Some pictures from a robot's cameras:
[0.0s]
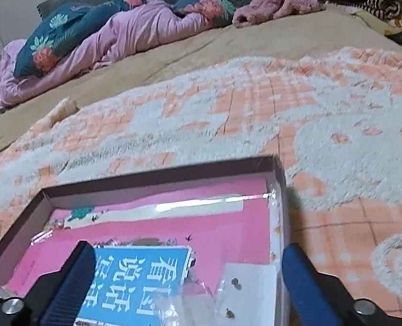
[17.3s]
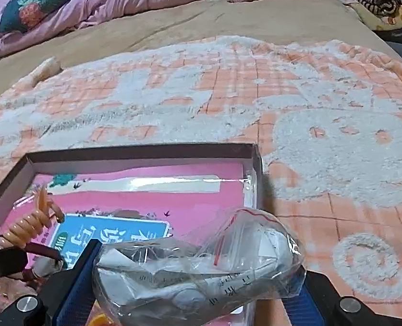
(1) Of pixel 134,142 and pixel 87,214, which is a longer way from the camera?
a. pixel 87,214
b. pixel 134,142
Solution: b
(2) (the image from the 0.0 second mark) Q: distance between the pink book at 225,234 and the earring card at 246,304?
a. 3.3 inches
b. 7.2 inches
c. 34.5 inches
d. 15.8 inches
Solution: a
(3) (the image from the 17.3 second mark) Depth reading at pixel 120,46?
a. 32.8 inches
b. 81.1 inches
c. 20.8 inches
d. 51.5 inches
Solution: a
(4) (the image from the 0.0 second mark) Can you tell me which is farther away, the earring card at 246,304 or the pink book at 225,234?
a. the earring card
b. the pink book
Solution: b
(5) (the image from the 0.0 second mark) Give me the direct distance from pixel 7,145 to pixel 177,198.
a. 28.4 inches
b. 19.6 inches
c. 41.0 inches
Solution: a
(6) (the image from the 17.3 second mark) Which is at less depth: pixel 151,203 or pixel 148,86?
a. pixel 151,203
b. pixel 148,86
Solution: a
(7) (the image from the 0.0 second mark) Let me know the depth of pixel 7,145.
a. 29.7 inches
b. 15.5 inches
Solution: a
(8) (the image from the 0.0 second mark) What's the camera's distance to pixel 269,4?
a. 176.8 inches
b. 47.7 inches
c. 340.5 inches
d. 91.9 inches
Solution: b
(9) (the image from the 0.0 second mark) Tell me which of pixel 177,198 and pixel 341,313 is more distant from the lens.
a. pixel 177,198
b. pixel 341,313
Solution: a
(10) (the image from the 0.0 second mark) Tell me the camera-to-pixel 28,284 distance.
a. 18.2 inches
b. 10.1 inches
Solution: b
